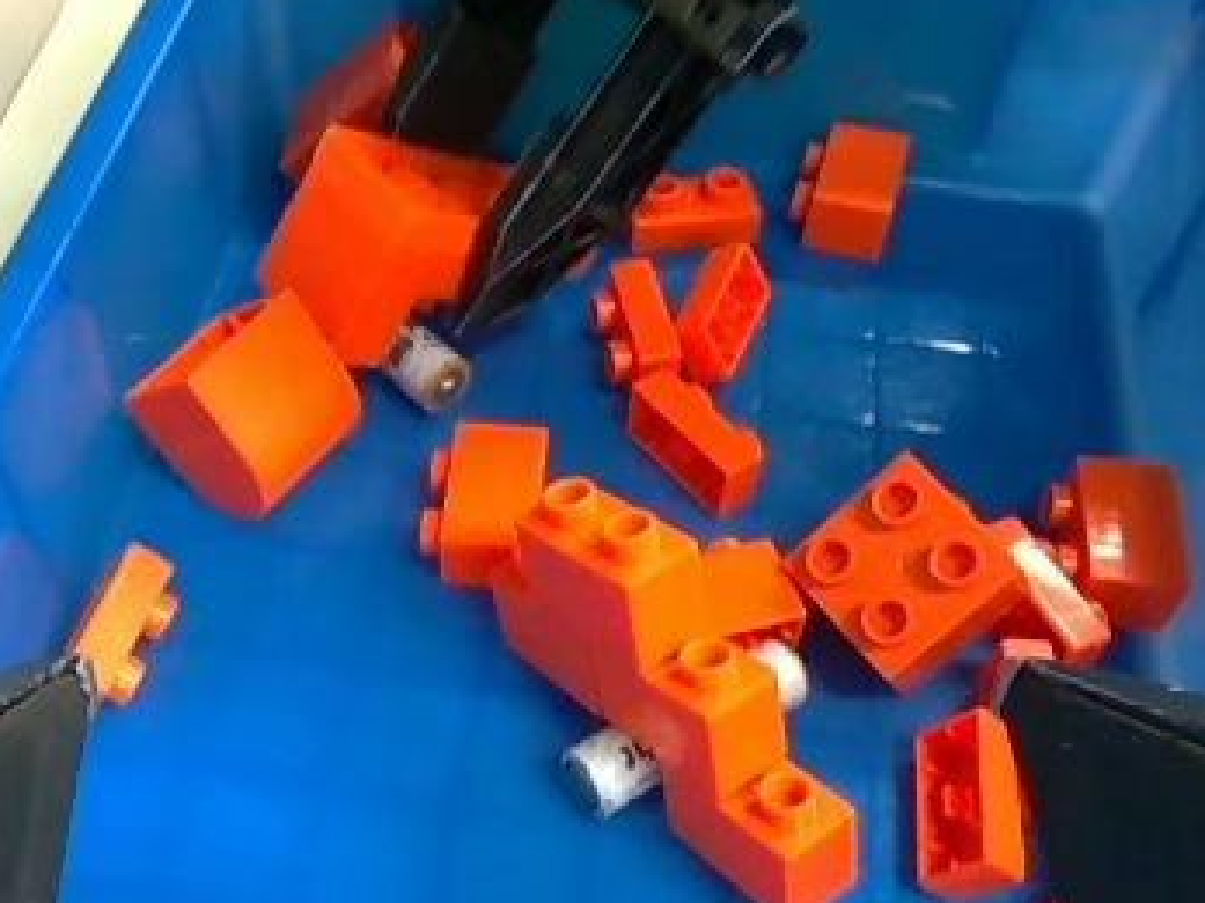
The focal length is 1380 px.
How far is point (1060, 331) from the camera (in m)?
0.29
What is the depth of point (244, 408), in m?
0.25
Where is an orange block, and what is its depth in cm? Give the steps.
Location: (248, 404)
Endpoints: (178, 468), (327, 344)
Span in the image = √((327 - 178)² + (468 - 344)²) = 194 px
Actual span ≈ 3.7 cm
Depth = focal length × actual span / span in the image = 1380 × 3.7 / 194 = 26.3 cm
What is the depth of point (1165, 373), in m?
0.27
